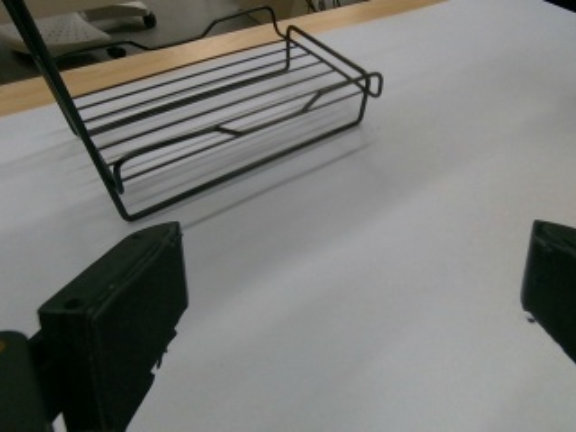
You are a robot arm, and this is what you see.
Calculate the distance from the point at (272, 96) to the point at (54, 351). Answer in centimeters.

32.1 cm

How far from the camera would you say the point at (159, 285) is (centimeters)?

8.1 cm

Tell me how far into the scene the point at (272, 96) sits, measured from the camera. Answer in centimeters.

35.6 cm

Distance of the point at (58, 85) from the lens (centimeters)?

18.6 cm

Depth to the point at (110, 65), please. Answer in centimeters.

42.4 cm

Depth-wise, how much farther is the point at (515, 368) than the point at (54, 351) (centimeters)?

12.4 cm

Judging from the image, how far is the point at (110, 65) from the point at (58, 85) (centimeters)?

27.0 cm

